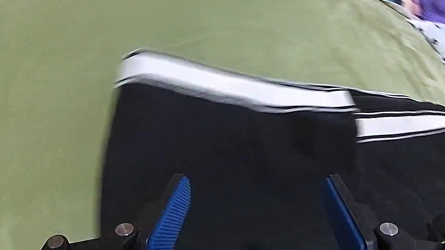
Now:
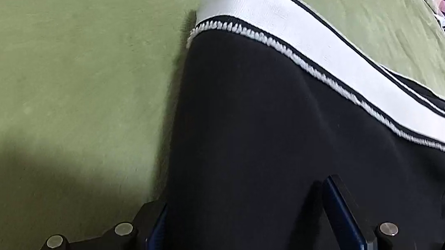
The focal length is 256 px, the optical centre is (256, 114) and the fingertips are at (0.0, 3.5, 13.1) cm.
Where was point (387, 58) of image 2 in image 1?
[306, 74]
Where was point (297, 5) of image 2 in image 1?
[180, 59]
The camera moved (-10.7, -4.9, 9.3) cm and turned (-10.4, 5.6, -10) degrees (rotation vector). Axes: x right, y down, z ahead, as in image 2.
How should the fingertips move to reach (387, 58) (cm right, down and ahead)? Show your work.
In image 1: (306, 74)
Lens distortion: too large to triangulate
Depth ≈ 29.1 cm
Right of the camera ≈ 16.8 cm
Down from the camera ≈ -7.2 cm
Offset = (right, down, depth) - fingertips = (16.8, -7.2, 29.1) - (0.0, 3.5, 13.1) = (16.8, -10.7, 16.0) cm
Between the fingers? no
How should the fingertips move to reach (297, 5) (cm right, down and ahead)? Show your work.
In image 1: (180, 59)
Lens distortion: small
With the camera's turn undone = (180, 59) rotated by (10.4, -5.6, 10) degrees = (162, -11)
Parallax in x = 162 - 297 = -135 px
Pixels from centre = 162 - 256 = -94 px
Depth = (focal length · move right - pixels from centre · move ahead) / parallax = (256 · (-10.7) - (-94) · 9.3) / (-135) = (-2739.2 - (-874.2)) / (-135) = -1865 / (-135) = 13.8 cm
Right of the camera ≈ 2.4 cm
Down from the camera ≈ -6.4 cm
Offset = (right, down, depth) - fingertips = (2.4, -6.4, 13.8) - (0.0, 3.5, 13.1) = (2.4, -9.9, 0.7) cm
Between the fingers? no
